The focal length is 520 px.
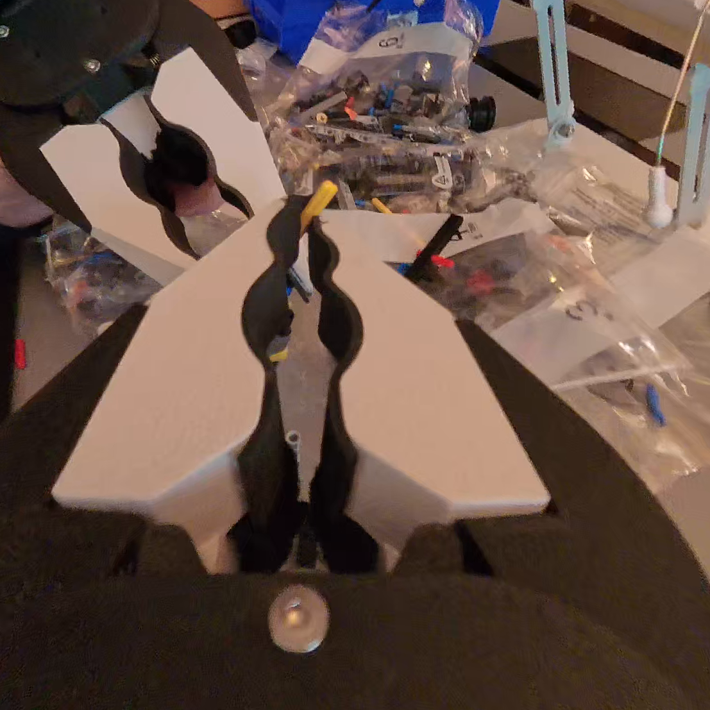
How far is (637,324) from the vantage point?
31.2 centimetres

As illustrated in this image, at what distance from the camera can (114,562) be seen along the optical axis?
6.0cm

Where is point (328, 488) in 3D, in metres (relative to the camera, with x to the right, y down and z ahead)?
(-0.016, 0.058, 0.262)

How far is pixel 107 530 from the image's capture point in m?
0.063

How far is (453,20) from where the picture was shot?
1.538 ft

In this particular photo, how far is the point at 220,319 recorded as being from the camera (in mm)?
91

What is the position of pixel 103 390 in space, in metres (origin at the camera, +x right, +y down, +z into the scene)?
(-0.039, 0.004, 0.077)

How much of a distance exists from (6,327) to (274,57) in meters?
0.466

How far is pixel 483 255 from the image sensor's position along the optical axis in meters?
0.321

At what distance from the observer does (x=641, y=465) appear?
27.5cm

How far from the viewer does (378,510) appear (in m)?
0.077

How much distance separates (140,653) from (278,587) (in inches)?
0.53

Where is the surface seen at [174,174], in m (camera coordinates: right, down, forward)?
(-0.076, -0.076, 0.197)

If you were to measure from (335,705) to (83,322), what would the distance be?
327 millimetres

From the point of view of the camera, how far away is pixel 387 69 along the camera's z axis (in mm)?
470
